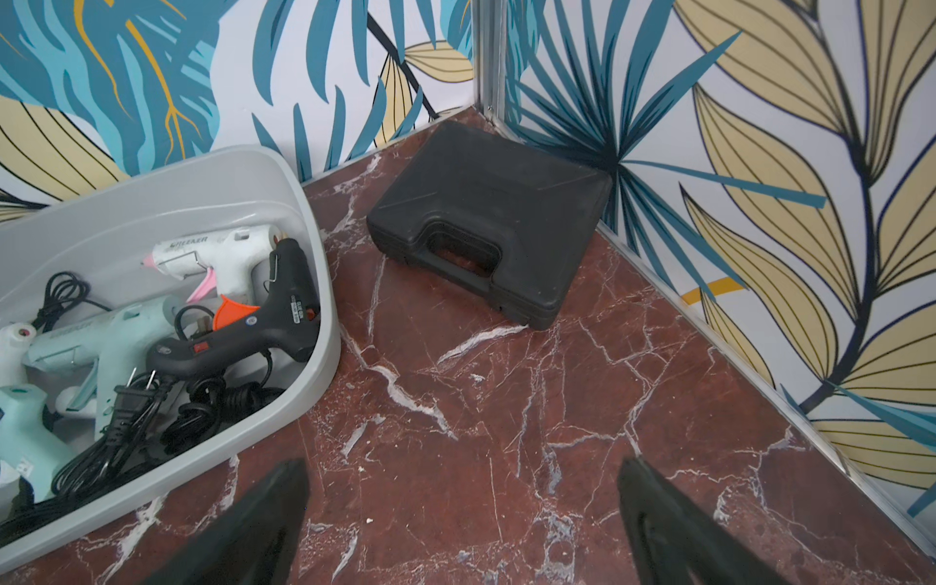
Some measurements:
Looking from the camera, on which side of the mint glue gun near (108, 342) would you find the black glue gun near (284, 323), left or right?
right
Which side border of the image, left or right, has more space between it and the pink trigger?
right
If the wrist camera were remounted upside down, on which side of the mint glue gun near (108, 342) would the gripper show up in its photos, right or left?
left
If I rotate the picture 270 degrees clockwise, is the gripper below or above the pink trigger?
above
